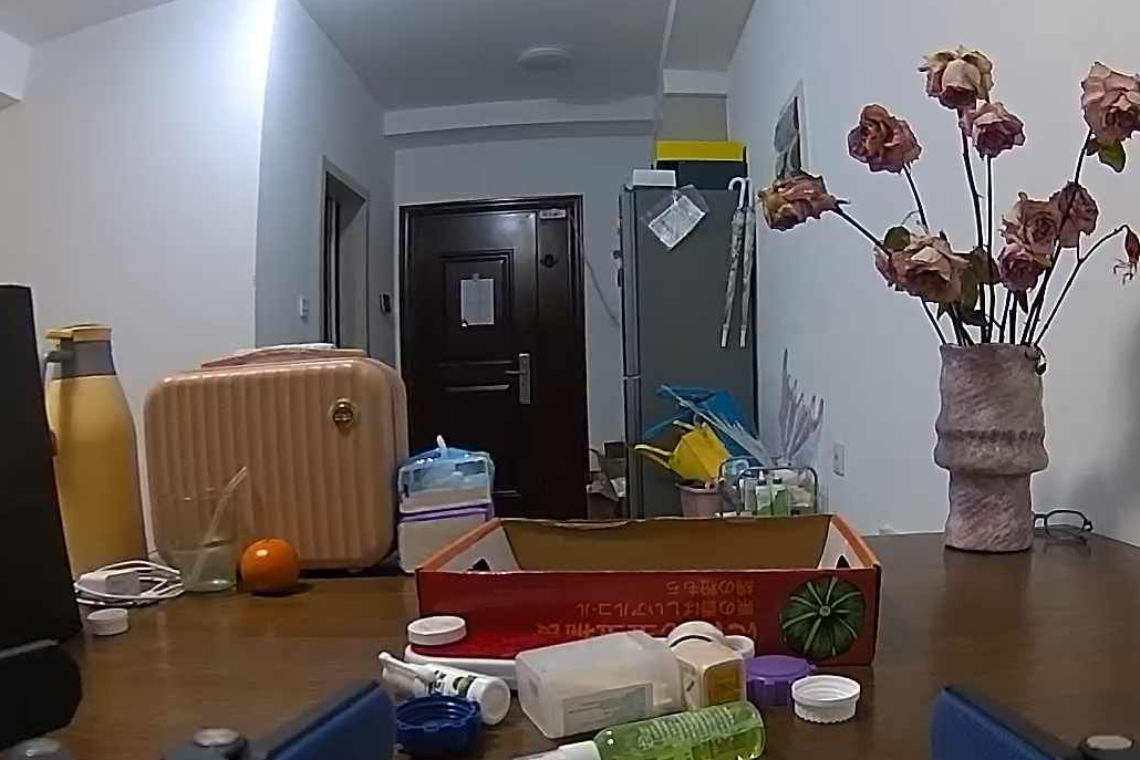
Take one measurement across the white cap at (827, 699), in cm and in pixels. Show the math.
Real span ≈ 4.0 cm
Opposite edges: (791, 699), (860, 699)
Span in the image = 860 - 791 = 69 px
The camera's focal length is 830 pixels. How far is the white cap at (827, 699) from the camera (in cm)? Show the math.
Depth = focal length · real span / span in the image = 830 · 4.0 / 69 = 48.1 cm
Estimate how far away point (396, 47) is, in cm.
351.3
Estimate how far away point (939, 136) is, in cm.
141.0
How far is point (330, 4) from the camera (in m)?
2.937
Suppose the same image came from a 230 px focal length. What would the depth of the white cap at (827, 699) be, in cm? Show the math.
Depth = focal length · real span / span in the image = 230 · 4.0 / 69 = 13.3 cm
